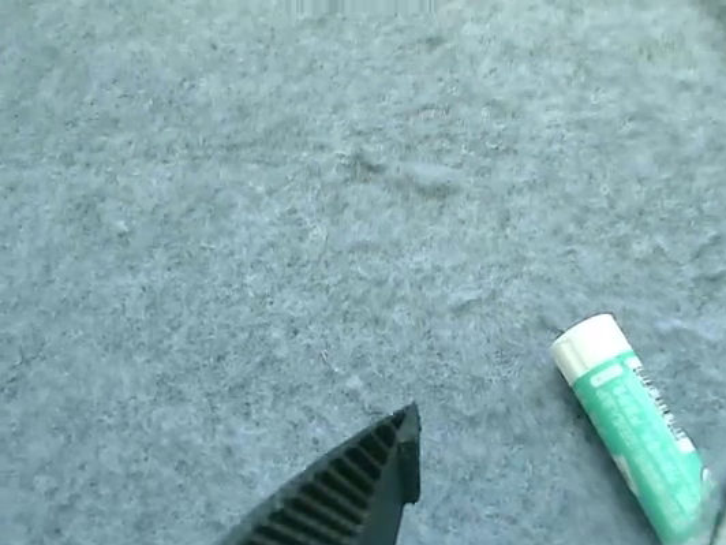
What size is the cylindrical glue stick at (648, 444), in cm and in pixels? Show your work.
True span ≈ 5.9 cm
Edge pixels: (577, 324), (698, 528)
Apparent span = sqrt((698 - 577)^2 + (528 - 324)^2) = 237 px
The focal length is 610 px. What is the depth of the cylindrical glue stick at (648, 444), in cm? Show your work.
Distance = focal length * true span / apparent span = 610 * 5.9 / 237 = 15.2 cm
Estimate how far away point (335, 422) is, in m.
0.19
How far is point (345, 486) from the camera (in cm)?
10.4
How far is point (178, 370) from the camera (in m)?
0.21
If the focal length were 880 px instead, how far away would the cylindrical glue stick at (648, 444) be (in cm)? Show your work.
Distance = focal length * true span / apparent span = 880 * 5.9 / 237 = 21.9 cm
